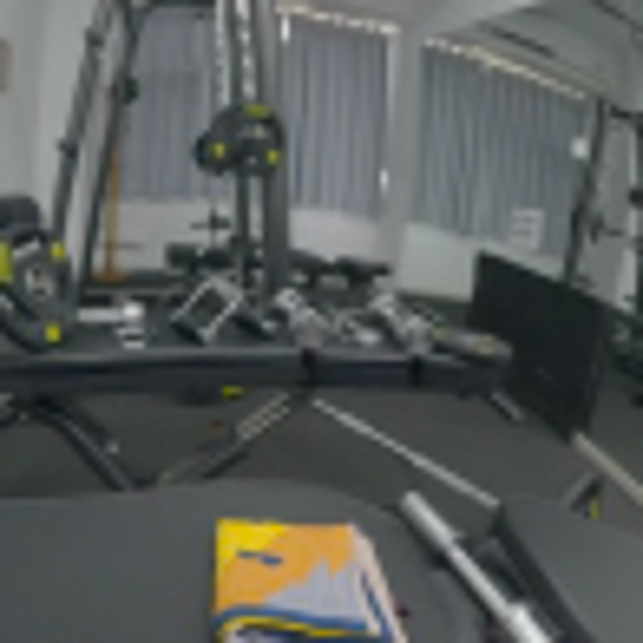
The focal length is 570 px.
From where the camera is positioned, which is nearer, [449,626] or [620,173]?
[449,626]

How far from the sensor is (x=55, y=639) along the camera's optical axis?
1.421 ft

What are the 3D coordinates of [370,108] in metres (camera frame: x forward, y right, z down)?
(5.088, 0.512, -2.008)

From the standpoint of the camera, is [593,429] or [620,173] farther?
[620,173]

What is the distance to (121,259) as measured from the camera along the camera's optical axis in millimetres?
4831

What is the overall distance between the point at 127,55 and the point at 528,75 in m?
4.029

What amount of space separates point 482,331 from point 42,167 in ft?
10.686

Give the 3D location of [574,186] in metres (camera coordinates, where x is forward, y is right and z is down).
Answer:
(5.792, 2.799, -1.619)

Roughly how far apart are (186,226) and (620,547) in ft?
15.009

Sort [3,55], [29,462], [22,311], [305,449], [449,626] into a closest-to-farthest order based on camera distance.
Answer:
[449,626]
[22,311]
[29,462]
[305,449]
[3,55]

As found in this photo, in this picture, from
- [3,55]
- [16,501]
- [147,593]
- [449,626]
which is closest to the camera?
[147,593]

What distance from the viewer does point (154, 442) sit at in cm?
195.1

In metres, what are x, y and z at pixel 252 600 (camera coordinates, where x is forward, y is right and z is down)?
(0.512, -0.063, 0.270)

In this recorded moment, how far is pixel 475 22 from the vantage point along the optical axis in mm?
4686

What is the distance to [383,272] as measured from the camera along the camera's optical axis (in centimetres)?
348.6

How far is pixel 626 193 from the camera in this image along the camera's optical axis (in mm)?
5143

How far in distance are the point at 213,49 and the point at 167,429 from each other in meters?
3.726

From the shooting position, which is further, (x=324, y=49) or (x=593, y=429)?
(x=324, y=49)

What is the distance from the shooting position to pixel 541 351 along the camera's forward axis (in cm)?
291.4

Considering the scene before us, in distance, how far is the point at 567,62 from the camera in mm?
5051

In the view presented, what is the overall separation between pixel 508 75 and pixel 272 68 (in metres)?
3.923

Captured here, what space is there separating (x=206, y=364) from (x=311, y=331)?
0.233 metres

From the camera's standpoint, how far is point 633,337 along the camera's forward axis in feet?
14.633
